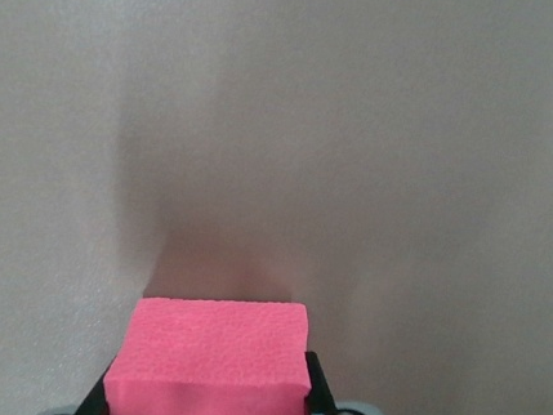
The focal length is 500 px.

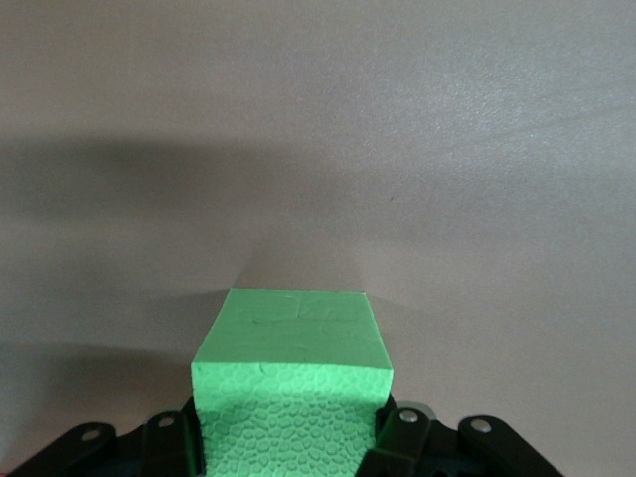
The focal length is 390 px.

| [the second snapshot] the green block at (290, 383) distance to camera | 113mm. |
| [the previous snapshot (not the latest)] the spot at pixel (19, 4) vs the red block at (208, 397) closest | The red block at (208, 397). |
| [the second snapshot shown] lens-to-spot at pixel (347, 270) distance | 169mm. |
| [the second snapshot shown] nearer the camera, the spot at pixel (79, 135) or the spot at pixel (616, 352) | The spot at pixel (79, 135). |
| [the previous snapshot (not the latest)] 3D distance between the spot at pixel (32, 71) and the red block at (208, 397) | 119mm. |
